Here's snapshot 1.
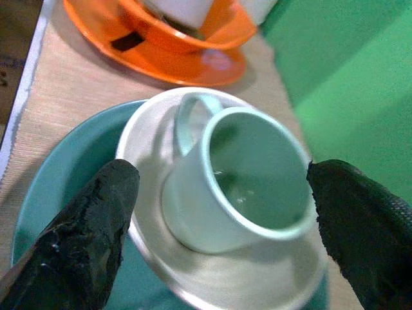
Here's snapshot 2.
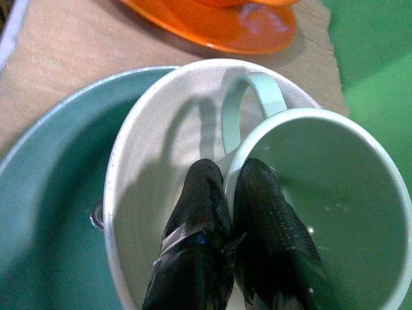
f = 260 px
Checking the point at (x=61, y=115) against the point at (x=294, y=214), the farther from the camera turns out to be the point at (x=61, y=115).
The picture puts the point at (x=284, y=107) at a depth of 104 millimeters.
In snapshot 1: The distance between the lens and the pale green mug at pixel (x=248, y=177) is 193 millimeters.
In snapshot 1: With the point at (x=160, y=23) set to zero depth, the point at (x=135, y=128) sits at -55 millimeters.
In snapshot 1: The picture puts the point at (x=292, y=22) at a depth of 389 millimeters.
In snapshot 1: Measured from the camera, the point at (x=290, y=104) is 372 millimeters away.
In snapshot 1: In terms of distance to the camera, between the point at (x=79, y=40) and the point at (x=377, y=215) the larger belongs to the point at (x=79, y=40).
